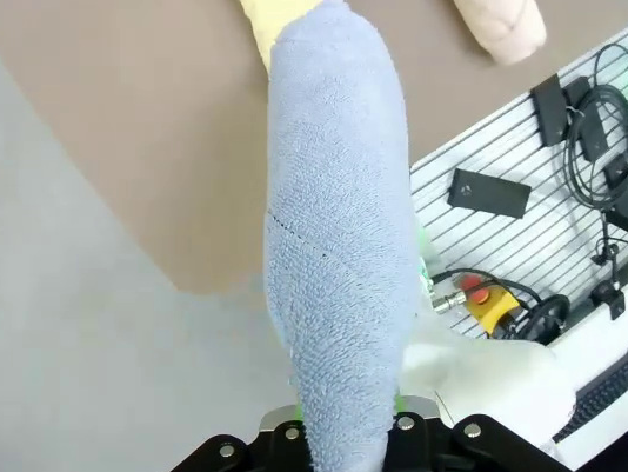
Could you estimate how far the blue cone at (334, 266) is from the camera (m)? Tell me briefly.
In this image, the depth of the blue cone at (334, 266) is roughly 0.132 metres.

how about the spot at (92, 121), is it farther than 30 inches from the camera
No

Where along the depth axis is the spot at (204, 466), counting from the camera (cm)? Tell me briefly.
The distance between the lens and the spot at (204, 466) is 9.7 centimetres.

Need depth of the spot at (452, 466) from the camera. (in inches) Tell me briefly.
The depth of the spot at (452, 466) is 3.8 inches.

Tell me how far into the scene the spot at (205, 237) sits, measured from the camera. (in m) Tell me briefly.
Relative to the camera, the spot at (205, 237) sits at a depth of 0.483 metres.

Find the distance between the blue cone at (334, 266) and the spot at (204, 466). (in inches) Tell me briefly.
The blue cone at (334, 266) and the spot at (204, 466) are 2.8 inches apart.

